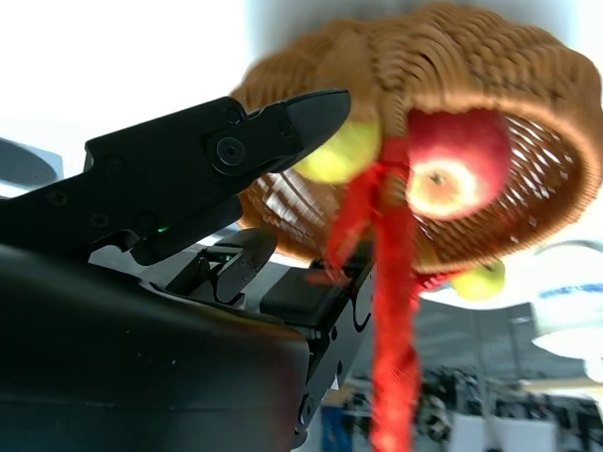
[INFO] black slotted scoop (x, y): not in the image
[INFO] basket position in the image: [507, 76]
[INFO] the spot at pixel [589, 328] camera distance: 34.2 cm
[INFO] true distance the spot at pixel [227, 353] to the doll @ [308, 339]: not in view
